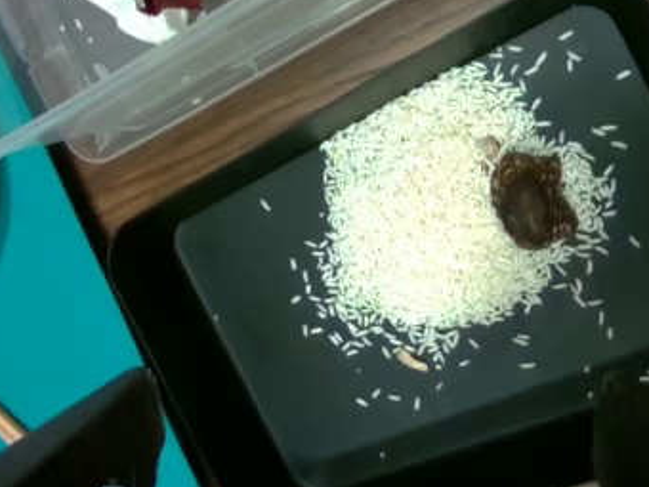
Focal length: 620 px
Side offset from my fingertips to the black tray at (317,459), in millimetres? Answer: 32 mm left
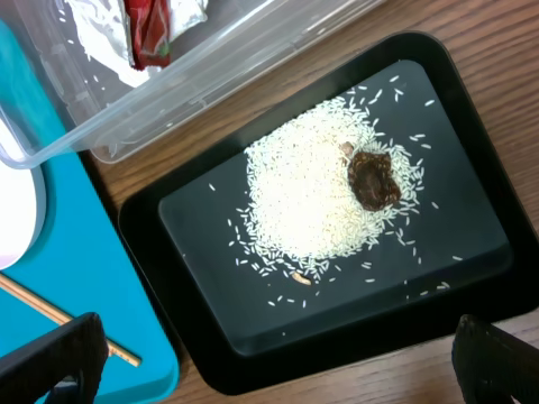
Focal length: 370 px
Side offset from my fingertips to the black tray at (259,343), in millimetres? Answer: 17 mm left
